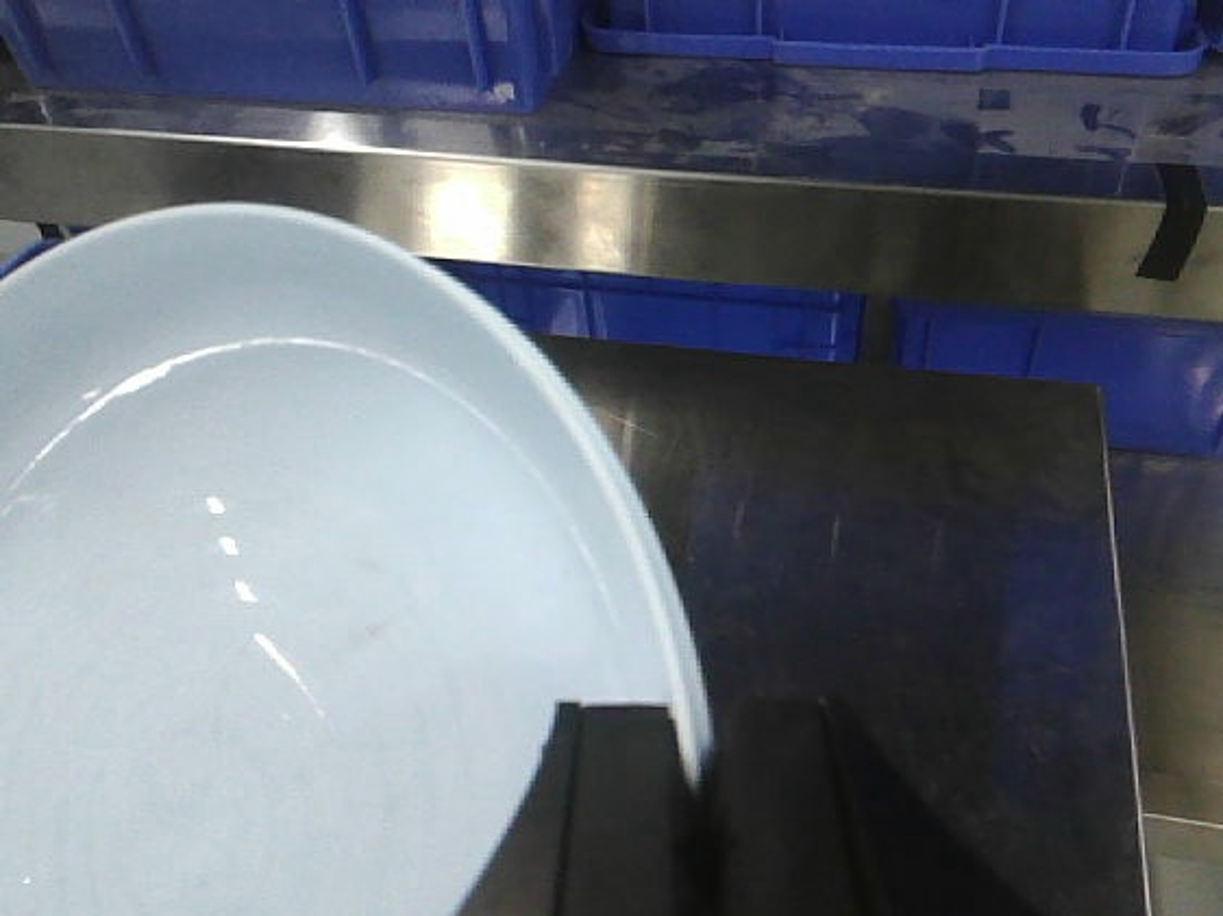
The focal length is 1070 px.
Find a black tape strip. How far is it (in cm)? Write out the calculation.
Location: (1171, 218)
Edge pixels: (1163, 279), (1187, 166)
Span in pixels = sqrt((1187 - 1163)**2 + (279 - 166)**2) = 116 px
Real span ~ 5.6 cm
Distance = focal length * real span / span in pixels = 1070 * 5.6 / 116 = 51.7 cm
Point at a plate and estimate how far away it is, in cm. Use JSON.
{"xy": [262, 653], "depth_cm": 17.1}
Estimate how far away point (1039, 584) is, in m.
0.459
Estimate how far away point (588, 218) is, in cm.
54.0
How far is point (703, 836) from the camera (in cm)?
9.6
